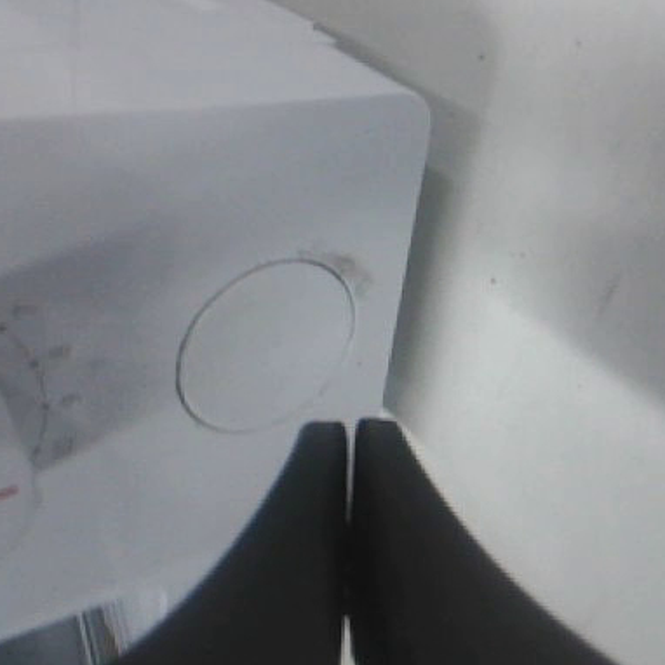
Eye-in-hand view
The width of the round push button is 3.5 cm.
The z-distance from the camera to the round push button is 15.2 cm.
